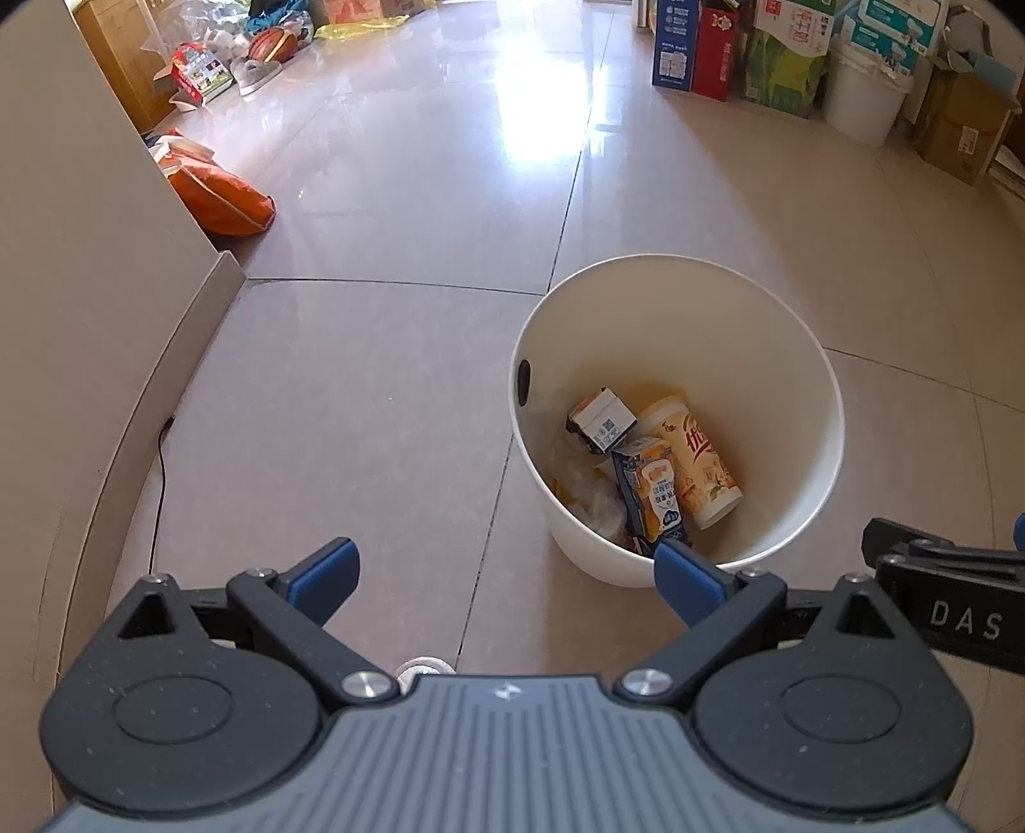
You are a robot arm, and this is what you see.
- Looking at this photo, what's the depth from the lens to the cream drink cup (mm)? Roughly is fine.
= 425
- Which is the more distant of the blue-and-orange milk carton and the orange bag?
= orange bag
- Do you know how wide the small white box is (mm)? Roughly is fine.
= 48
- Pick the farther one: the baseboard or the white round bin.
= baseboard
